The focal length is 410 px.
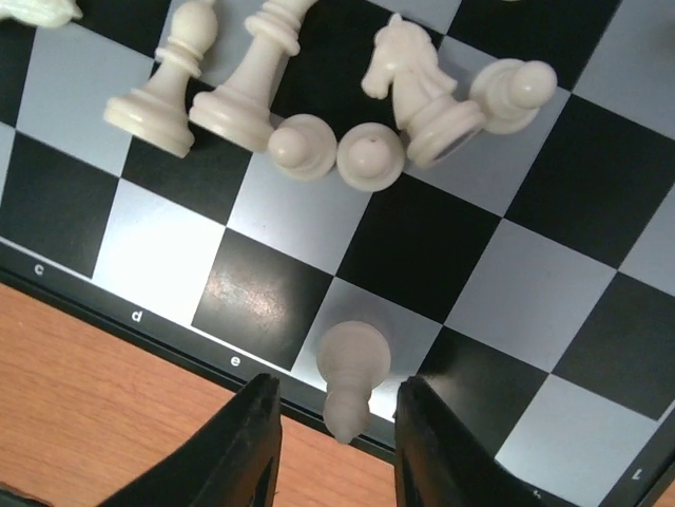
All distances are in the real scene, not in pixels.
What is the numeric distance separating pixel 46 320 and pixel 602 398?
6.95 inches

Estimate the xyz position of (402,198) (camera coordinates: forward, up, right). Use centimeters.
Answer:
(10.3, 1.3, 1.6)

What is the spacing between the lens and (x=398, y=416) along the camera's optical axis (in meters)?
0.093

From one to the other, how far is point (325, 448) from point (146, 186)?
102 mm

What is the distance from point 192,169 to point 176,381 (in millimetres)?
77

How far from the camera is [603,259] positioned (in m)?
0.101

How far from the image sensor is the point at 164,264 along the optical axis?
0.114 meters

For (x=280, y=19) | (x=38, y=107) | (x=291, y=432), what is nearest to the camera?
(x=280, y=19)

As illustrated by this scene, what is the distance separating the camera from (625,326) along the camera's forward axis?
104 mm

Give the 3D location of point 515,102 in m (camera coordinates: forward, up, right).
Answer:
(0.077, 0.028, 0.034)

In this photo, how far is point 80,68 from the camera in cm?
10.4

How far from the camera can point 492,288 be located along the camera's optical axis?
10.5 centimetres

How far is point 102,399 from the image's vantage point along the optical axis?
14.8 centimetres

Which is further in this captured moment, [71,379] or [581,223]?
[71,379]

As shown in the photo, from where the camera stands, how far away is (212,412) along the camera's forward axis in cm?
14.4

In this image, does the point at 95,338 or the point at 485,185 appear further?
the point at 95,338

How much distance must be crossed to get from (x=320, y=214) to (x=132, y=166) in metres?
0.052
